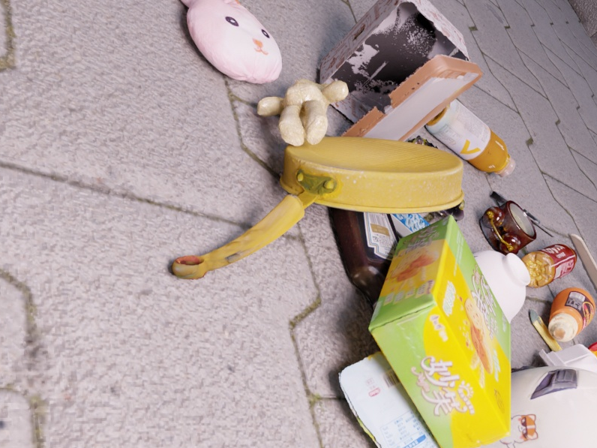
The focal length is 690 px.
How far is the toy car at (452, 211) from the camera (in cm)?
99.8
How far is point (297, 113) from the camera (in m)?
0.735
